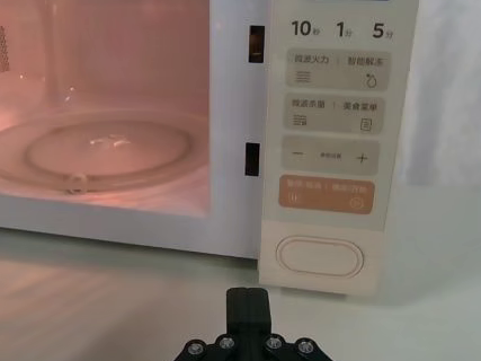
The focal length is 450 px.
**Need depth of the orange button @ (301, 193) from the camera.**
Around 28.2 centimeters

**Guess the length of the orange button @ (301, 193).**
Around 5.8 centimeters

